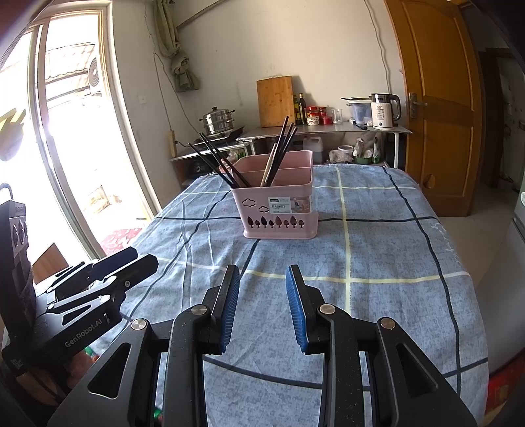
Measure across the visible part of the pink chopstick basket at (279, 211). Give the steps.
Actual size ≈ 14.2 cm
Edges: (235, 201), (313, 194)
Apparent size = √((313 - 235)² + (201 - 194)²) = 78 px
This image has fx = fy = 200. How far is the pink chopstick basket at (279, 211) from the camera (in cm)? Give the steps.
Depth = focal length × actual size / apparent size = 200 × 14.2 / 78 = 36.4 cm
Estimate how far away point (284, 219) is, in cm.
36.7
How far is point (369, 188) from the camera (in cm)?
48.3
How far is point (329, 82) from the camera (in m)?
1.301
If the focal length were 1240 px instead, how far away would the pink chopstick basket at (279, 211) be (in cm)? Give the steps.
Depth = focal length × actual size / apparent size = 1240 × 14.2 / 78 = 225.7 cm
